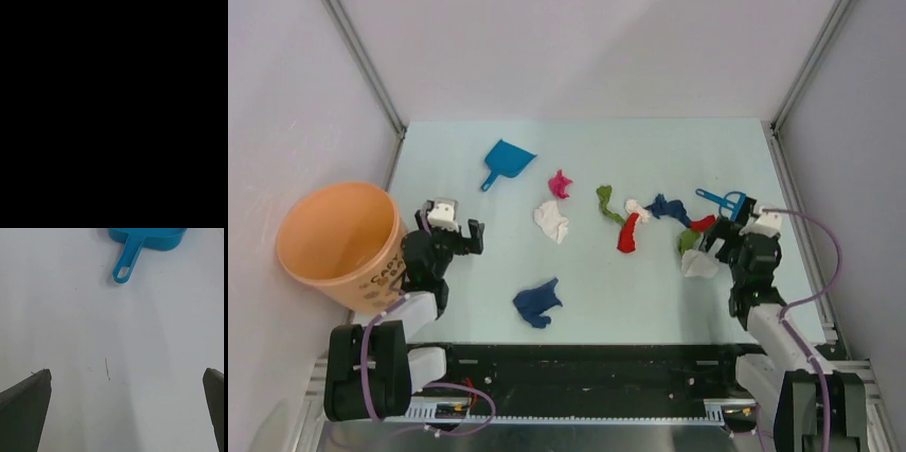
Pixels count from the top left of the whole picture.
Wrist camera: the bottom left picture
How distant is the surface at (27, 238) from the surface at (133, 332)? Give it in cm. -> ~23.1 cm
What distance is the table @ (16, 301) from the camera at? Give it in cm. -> ~32.4 cm
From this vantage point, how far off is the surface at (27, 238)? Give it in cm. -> ~38.7 cm
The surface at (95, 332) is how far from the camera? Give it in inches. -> ~11.3 in
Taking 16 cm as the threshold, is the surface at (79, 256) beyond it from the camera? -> Yes
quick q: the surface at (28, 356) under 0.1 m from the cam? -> No
